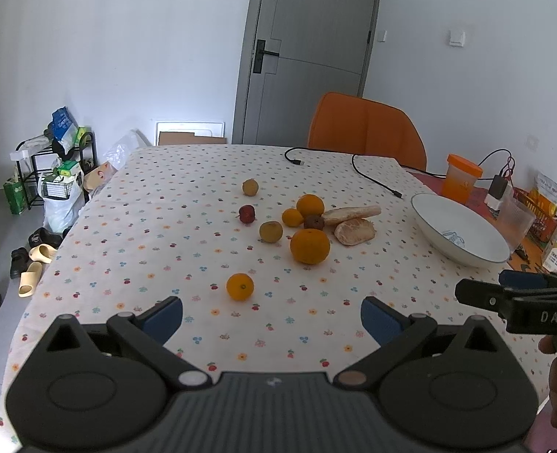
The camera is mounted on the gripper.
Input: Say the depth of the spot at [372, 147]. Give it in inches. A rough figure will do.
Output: About 35 inches.
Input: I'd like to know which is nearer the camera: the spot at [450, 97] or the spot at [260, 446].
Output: The spot at [260, 446].
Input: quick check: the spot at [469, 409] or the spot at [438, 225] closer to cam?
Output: The spot at [469, 409].
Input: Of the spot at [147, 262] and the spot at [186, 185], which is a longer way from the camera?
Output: The spot at [186, 185].
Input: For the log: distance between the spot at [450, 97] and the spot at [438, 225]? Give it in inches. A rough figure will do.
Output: About 38 inches.
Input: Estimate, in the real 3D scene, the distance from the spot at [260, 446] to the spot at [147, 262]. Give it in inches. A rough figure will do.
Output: About 10 inches.
